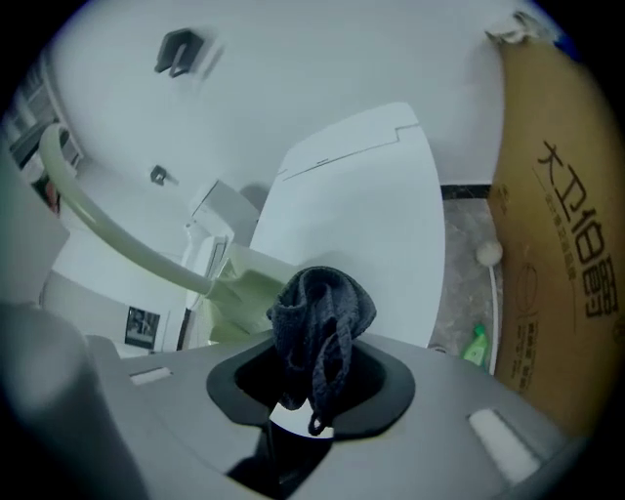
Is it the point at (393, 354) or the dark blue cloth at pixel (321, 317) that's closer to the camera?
point at (393, 354)

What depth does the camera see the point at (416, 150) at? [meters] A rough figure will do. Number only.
0.17

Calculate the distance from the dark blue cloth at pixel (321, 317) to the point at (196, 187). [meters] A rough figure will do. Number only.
1.51

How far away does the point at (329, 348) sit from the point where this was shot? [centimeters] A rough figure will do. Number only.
7

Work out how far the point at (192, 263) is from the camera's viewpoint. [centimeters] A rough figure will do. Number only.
132

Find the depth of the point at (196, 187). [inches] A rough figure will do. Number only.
40

